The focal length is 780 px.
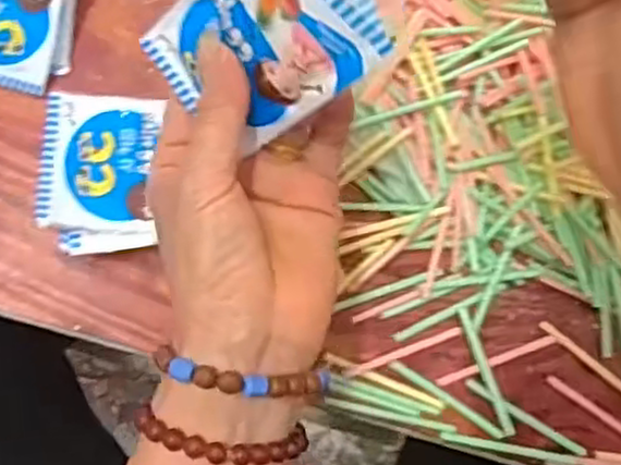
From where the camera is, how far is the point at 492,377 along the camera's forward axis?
0.402m

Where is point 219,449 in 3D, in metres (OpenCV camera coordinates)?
(-0.033, 0.076, 0.280)

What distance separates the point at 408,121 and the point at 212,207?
0.172 metres

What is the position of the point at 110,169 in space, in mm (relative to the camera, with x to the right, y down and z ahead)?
(-98, -31, 369)

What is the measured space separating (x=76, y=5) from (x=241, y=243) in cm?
20.6

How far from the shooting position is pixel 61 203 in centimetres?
35.6

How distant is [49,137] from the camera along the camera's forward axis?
14.25 inches

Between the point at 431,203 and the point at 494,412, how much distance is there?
105 mm

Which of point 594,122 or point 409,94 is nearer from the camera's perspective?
point 594,122

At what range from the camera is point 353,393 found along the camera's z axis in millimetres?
392

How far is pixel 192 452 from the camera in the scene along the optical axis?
278 mm

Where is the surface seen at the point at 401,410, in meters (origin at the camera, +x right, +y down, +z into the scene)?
(0.041, 0.084, 0.393)

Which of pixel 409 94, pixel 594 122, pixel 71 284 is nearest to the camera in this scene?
pixel 594 122

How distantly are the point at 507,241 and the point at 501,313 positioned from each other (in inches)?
1.42

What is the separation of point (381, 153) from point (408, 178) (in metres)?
0.019

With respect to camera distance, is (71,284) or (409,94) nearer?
(71,284)

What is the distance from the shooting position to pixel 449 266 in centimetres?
41.1

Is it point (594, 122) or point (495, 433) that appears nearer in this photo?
point (594, 122)

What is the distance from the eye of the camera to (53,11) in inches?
15.34

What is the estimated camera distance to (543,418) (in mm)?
412

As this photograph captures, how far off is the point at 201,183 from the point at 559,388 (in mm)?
227

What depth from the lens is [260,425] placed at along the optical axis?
0.291 meters

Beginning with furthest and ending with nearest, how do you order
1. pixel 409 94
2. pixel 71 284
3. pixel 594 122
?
pixel 409 94
pixel 71 284
pixel 594 122
